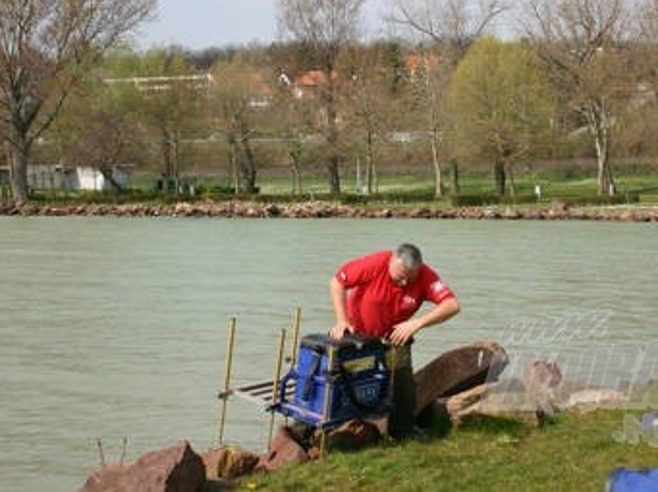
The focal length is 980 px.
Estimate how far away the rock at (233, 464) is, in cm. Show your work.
Edges: (205, 470), (258, 457)
Physical span: about 38.5 cm
Span in pixels = sqrt((258 - 205)^2 + (470 - 457)^2) = 55 px
Distance = focal length * physical span / span in pixels = 980 * 38.5 / 55 = 686.0 cm
